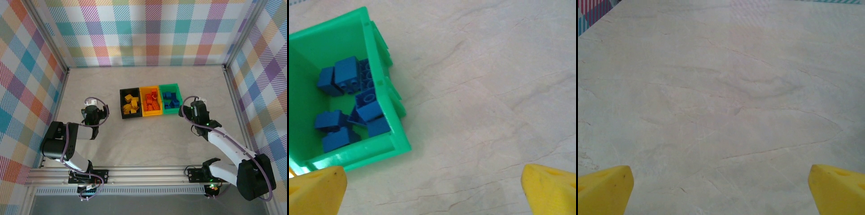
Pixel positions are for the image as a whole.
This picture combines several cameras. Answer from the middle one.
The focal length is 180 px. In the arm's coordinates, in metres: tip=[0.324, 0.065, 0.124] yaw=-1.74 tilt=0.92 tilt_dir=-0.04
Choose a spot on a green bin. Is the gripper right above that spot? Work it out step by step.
Green bin: pixel (385, 89)
Where the gripper would land: (450, 184)
Error right in the picture ~ -0.049 m
Error up in the picture ~ 0.078 m
Picture right, in the arm's axes = (cos(yaw), sin(yaw)) = (cos(-1.74), sin(-1.74)) = (-0.168, -0.986)
Picture up, in the arm's axes = (-sin(yaw), cos(yaw)) = (0.986, -0.168)
Move = error right * picture right + error up * picture up = -0.049 * (-0.168, -0.986) + 0.078 * (0.986, -0.168) = (0.085, 0.035) m
Goal = tip + move = (0.324, 0.065) + (0.085, 0.035) = (0.409, 0.100) m
Distance to move = sqrt(0.085**2 + 0.035**2) = 0.092 m
Lined up (within 0.02 m)? 0.092 >= 0.02, so no
